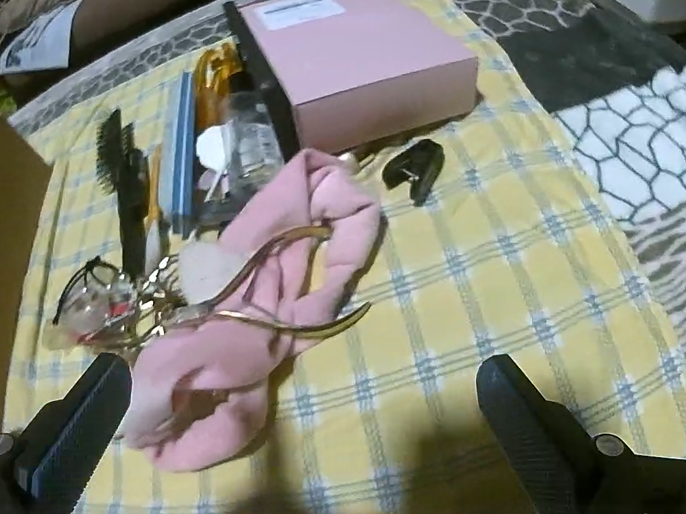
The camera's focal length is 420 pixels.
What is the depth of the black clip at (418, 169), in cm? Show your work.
Physical size: about 2.7 cm
Edges: (395, 156), (436, 180)
Size in pixels = sqrt((436 - 395)^2 + (180 - 156)^2) = 48 px
Depth = focal length * physical size / size in pixels = 420 * 2.7 / 48 = 23.6 cm
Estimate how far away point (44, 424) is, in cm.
7.1
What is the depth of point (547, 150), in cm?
21.4
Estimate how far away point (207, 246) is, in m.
0.219
